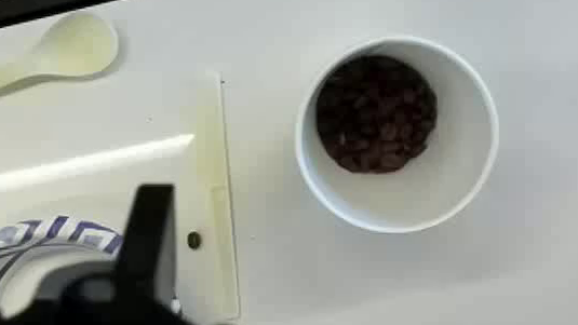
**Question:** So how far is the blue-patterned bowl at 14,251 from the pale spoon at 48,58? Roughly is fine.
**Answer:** 11 cm

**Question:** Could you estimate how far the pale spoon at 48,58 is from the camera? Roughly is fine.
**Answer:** 46 cm

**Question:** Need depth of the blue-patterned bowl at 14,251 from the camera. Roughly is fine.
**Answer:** 45 cm

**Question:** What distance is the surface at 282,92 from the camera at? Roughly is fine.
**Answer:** 46 cm

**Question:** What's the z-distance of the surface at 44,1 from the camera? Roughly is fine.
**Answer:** 52 cm

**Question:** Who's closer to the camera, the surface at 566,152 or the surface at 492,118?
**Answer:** The surface at 492,118

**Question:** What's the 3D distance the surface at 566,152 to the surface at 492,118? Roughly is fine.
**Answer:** 13 cm

